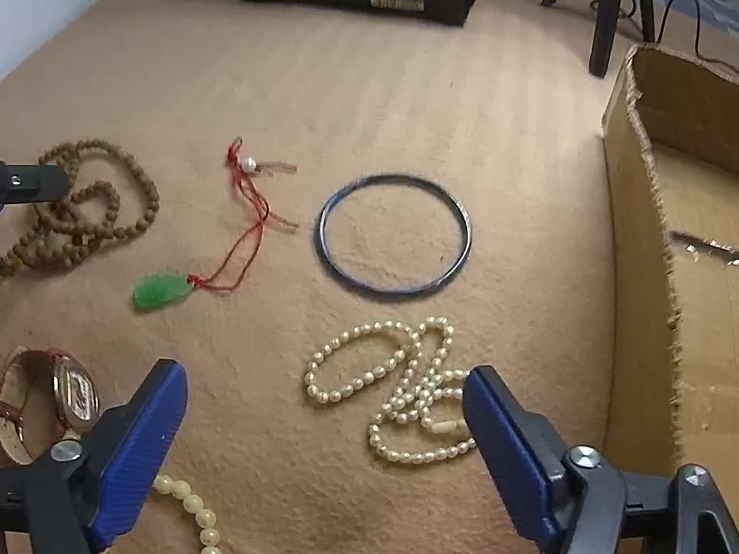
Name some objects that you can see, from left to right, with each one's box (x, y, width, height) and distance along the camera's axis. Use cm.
green jade pendant: [133, 274, 62, 37]; 19.4 cm
white pearl necklace: [303, 317, 173, 148]; 15.2 cm

